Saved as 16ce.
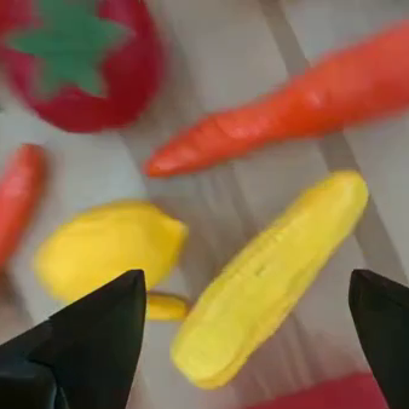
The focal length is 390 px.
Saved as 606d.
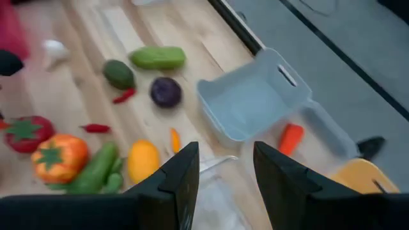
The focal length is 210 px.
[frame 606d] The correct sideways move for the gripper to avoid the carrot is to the left.
